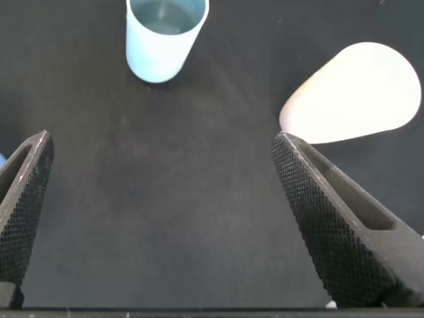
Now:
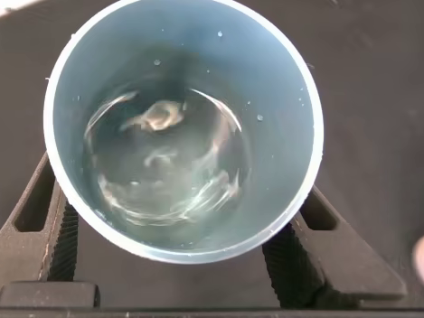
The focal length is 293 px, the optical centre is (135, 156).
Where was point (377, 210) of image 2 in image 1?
[255, 90]
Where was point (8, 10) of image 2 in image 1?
out of view
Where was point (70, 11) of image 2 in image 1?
out of view
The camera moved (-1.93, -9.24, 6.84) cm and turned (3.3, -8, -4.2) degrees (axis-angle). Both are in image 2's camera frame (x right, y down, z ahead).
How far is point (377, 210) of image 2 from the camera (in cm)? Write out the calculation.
In image 1: (255, 90)
Lens distortion: small
Without the rotation = (255, 90) rotated by (-3.3, 8, 4.2) degrees = (309, 114)
Shift in y = 114 − 210 = -96 px
Pixels from centre = 114 − 156 = -42 px
Depth = (focal length × move down − pixels from centre × move ahead) ÷ shift = (293 × (-9.24) − (-42) × 6.84) ÷ (-96) = (-2707.32 − (-287.28)) ÷ (-96) = -2420.04 ÷ (-96) = 25.2 cm
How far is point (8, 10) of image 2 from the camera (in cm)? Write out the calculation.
In image 1: out of view, so can't triangulate
Depth ≈ 33.1 cm
